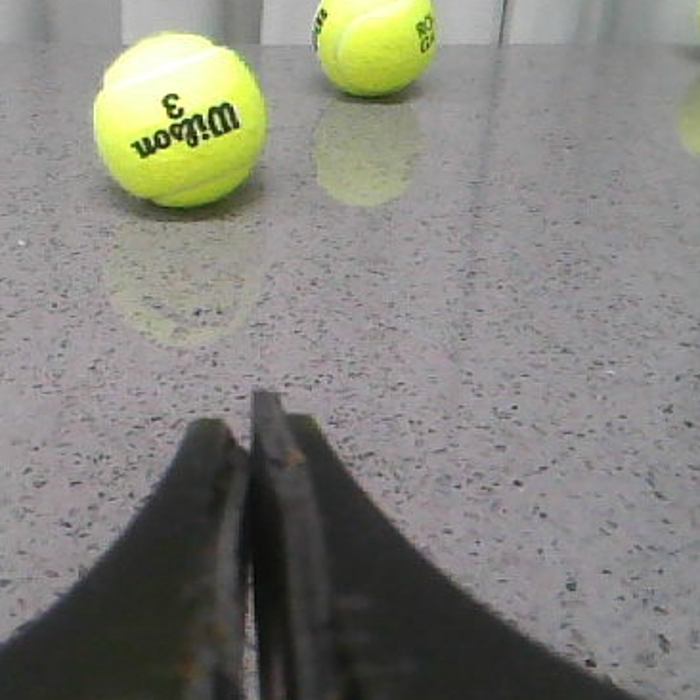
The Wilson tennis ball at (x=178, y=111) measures 69 mm across.
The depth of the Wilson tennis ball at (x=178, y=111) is 359 mm.
